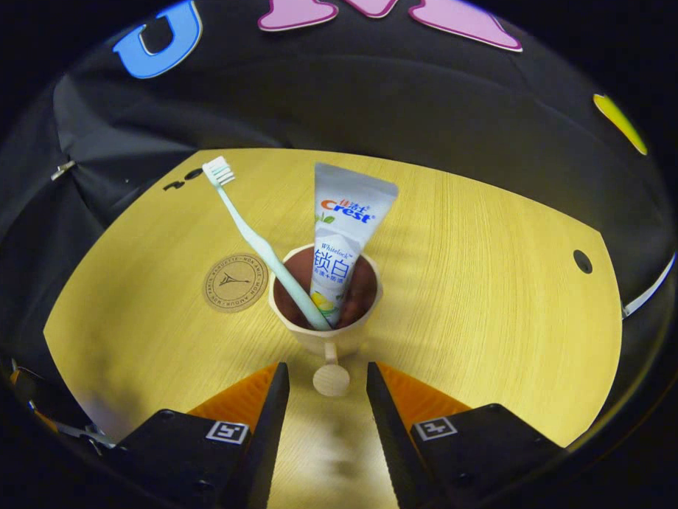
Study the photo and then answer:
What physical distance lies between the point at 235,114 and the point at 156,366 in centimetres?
54.1

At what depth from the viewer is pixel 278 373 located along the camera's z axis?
0.119m

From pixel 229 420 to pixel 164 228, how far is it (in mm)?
428

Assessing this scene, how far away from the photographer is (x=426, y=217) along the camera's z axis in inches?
12.50

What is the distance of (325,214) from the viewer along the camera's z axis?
0.128 metres

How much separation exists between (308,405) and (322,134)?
0.484m

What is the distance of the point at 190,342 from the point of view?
0.701ft

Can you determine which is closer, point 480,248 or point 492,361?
point 492,361

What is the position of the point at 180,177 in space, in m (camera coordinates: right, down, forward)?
(-0.412, -0.236, 0.490)

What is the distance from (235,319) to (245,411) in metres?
0.174

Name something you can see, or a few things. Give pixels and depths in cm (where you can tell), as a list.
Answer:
- toothbrush (262, 244)
- cup (309, 336): 13.1 cm
- coaster (235, 282): 26.7 cm

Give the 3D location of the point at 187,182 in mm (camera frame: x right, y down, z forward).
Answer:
(-363, -202, 462)

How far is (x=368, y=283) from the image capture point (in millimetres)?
166

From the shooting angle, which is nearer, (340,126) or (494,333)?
(494,333)

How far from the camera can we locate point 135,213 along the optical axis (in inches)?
16.24

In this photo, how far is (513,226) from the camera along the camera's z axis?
11.75 inches

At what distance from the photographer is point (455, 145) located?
0.326 m

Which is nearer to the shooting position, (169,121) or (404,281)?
(404,281)
